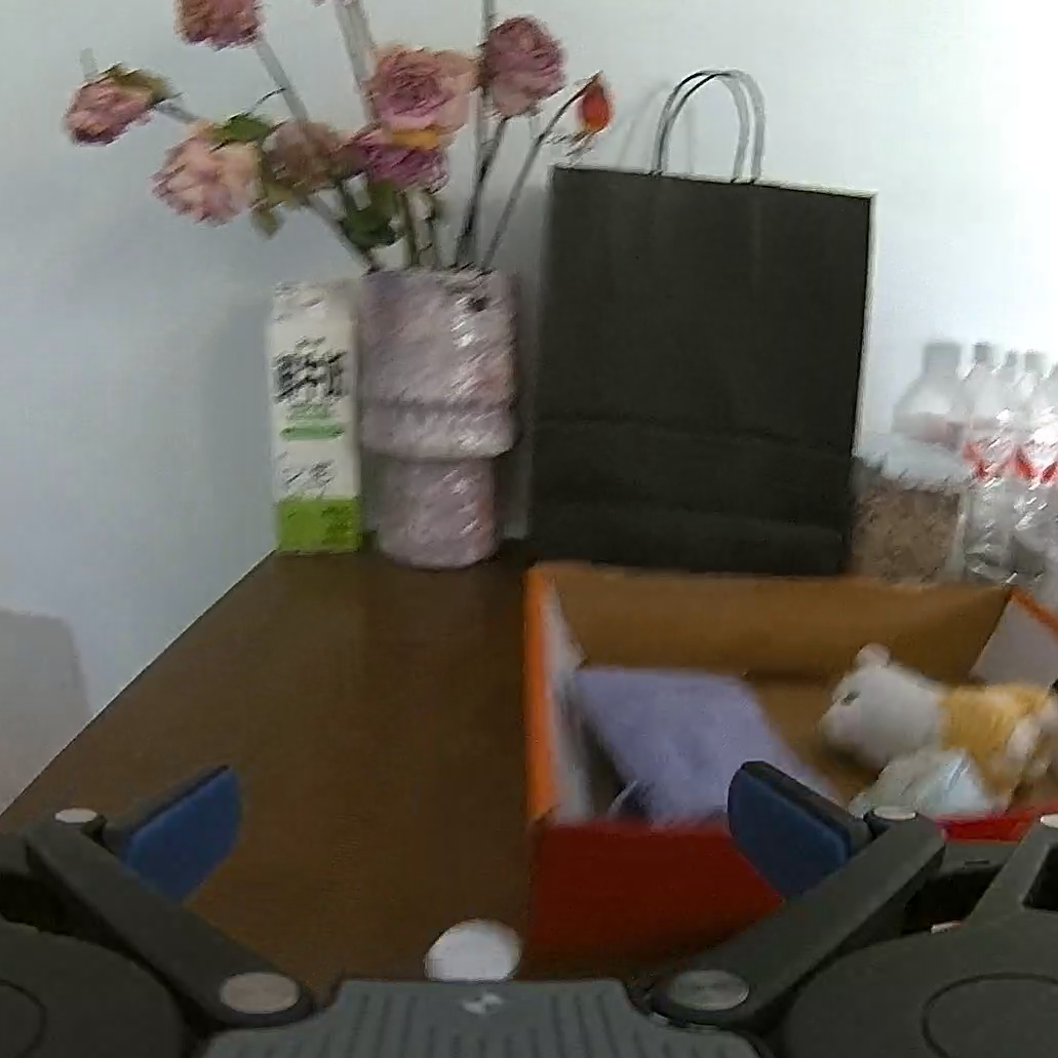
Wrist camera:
the box at pixel 313,317 longest visible dimension ... 23 centimeters
shallower of the box at pixel 313,317 and the plush hamster at pixel 889,710 ... The plush hamster
